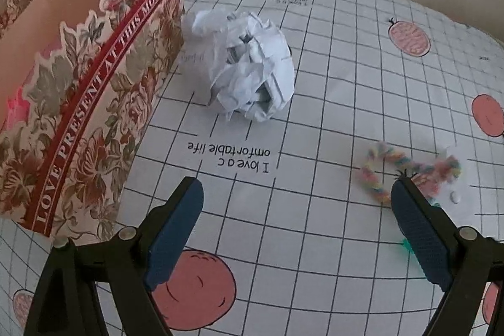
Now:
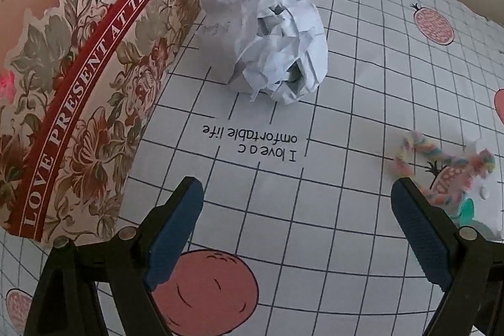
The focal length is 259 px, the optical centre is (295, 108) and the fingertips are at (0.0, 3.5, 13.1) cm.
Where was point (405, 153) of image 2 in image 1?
[370, 162]
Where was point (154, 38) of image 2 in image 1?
[142, 68]
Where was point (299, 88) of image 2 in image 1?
[269, 107]
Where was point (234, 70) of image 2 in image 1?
[210, 94]
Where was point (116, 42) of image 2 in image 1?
[110, 74]
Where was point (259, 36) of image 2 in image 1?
[229, 63]
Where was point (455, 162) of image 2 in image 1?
[424, 169]
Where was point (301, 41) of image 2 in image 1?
[264, 66]
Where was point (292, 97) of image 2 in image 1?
[263, 116]
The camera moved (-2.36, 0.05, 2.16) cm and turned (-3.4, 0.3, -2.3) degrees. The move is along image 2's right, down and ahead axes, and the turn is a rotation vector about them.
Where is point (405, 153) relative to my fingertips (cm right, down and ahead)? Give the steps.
Match in image 1: (370, 162)
Lens distortion: too large to triangulate
Depth by eye ≈ 18.3 cm
Right of the camera ≈ 8.4 cm
Down from the camera ≈ 3.4 cm
Offset = (right, down, depth) − fingertips = (8.4, 3.4, 18.3) − (0.0, 3.5, 13.1) = (8.4, -0.1, 5.2) cm
If I closed now, would that point be between the fingertips? no
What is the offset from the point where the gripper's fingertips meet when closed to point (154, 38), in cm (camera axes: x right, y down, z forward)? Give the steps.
Match in image 1: (142, 68)
Lens distortion: too large to triangulate
Depth by eye ≈ 15.2 cm
Right of the camera ≈ -9.6 cm
Down from the camera ≈ -4.7 cm
Offset = (right, down, depth) − fingertips = (-9.6, -4.7, 15.2) − (0.0, 3.5, 13.1) = (-9.6, -8.2, 2.1) cm
If I closed now, would that point be between the fingertips? no
